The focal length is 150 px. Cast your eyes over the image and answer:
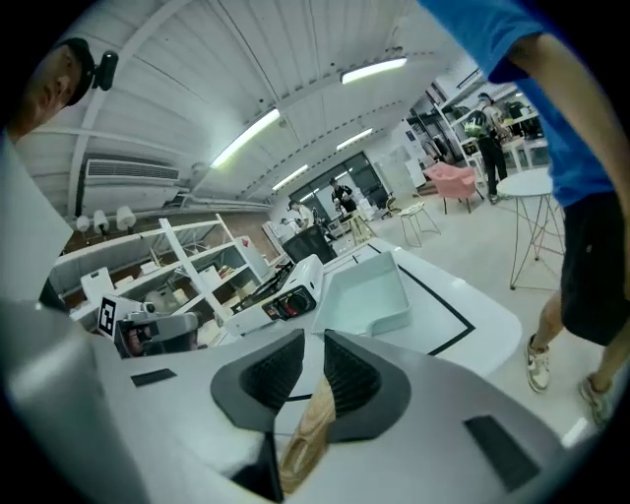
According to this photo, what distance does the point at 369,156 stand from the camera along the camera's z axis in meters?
4.286

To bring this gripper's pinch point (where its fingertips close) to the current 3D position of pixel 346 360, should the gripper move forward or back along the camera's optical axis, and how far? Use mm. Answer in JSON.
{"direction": "back", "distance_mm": 30}

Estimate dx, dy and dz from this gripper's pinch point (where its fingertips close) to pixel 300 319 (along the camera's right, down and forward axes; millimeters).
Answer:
(-30, 103, 248)

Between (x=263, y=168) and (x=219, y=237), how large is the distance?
2.035 metres

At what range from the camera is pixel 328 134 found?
3.276m

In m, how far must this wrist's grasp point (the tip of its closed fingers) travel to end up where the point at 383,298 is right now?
0.207

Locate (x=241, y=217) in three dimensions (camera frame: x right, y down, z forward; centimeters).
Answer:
(-206.7, -111.1, 384.2)

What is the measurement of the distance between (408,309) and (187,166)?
3.040 m

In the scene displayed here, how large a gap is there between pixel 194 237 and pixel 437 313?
272.2cm

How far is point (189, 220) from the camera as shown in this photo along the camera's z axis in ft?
7.468

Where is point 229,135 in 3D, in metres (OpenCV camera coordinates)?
(-1.319, -1.869, 1.725)

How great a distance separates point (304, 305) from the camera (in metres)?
0.346

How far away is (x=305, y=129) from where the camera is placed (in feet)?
8.701

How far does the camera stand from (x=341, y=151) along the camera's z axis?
14.156 feet

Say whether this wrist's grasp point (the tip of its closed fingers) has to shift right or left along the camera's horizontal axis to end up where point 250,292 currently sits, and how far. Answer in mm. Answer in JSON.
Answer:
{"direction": "left", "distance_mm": 932}

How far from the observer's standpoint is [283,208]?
497.2cm

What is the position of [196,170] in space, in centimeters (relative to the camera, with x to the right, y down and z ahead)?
(-203.4, -146.9, 192.9)

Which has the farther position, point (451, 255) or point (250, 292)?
point (250, 292)

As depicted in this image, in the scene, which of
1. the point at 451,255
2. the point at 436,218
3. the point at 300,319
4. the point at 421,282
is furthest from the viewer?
the point at 436,218

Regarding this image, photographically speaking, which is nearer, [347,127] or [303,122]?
[303,122]

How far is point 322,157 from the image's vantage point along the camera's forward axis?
4.254m

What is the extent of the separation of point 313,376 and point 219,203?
3.592m

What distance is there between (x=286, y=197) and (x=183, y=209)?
327.8 centimetres

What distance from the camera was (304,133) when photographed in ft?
9.155

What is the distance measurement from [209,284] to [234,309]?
146.0cm

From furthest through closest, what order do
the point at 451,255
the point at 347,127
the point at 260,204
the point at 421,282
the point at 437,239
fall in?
the point at 260,204, the point at 347,127, the point at 437,239, the point at 451,255, the point at 421,282
